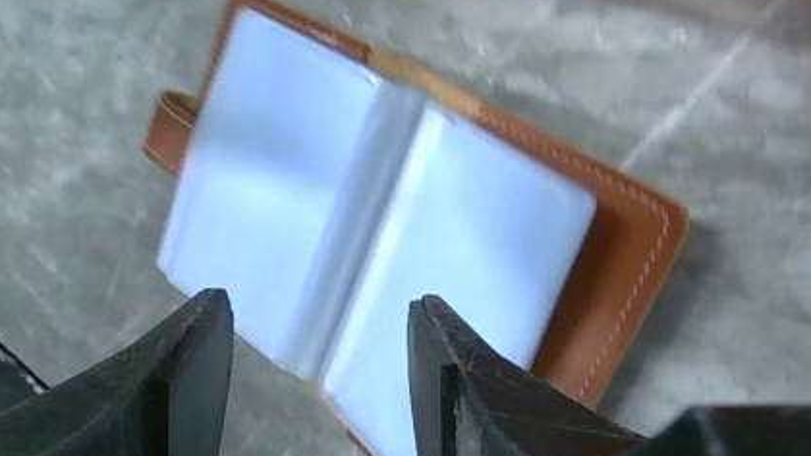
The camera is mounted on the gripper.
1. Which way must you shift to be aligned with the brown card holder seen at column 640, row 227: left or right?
Right
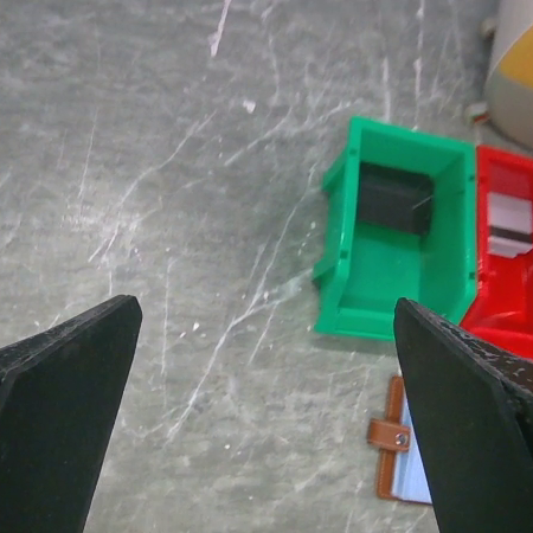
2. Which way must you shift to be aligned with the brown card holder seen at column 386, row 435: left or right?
Right
